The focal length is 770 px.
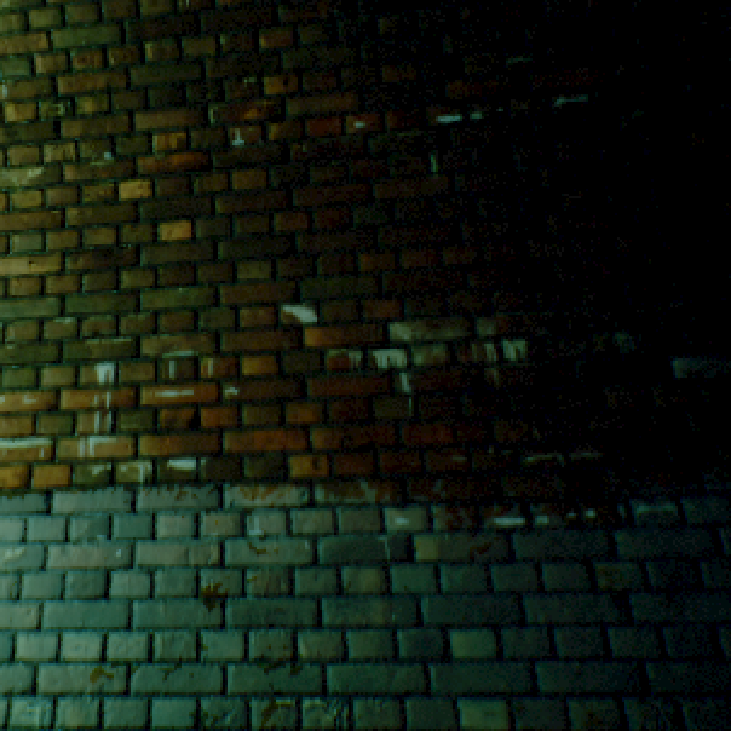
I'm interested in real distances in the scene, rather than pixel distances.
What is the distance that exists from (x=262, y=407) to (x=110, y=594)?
0.82 metres

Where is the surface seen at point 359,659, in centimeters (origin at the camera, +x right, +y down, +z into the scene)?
(-6, 89, 267)

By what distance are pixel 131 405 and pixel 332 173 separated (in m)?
1.19

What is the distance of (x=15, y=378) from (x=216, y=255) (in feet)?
3.03

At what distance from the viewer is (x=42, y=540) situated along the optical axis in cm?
272

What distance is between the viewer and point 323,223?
9.93 feet

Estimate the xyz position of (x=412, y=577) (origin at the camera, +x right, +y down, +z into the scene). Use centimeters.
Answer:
(12, 66, 275)

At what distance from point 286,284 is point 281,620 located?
1164mm

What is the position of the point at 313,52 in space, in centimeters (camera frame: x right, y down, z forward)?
(-20, -125, 294)

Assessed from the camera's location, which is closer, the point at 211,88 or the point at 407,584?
the point at 407,584

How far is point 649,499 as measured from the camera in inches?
113

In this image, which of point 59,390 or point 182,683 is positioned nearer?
point 182,683

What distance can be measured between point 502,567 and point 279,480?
2.48 feet

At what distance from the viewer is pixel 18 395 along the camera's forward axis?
2.86 meters

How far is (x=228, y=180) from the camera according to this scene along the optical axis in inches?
118

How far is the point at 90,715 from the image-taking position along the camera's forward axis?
2579 mm

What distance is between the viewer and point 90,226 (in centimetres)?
297

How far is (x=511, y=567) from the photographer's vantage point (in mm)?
2778

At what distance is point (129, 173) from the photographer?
9.75 feet

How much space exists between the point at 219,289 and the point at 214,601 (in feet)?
3.61
